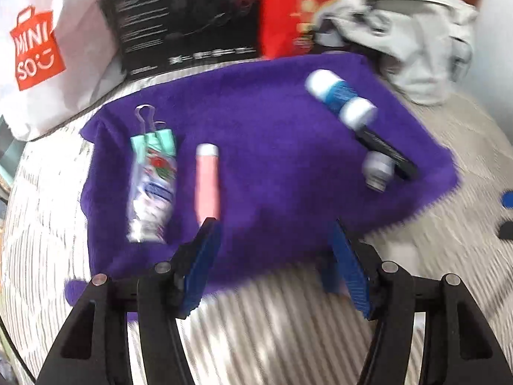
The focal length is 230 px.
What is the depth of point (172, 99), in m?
0.23
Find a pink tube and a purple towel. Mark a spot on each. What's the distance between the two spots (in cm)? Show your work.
Pink tube: at (207, 183), depth: about 18.3 cm
Purple towel: at (272, 144), depth: about 22.6 cm
Difference across the image: about 6.4 cm
Depth difference = 22.6 - 18.3 = 4.3 cm
Total distance = sqrt(difference across the image^2 + depth difference^2) = sqrt(6.4^2 + 4.3^2) = 7.7 cm
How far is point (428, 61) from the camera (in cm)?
23.8
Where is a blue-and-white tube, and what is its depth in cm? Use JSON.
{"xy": [340, 100], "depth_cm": 23.1}
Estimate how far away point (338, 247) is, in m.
0.10
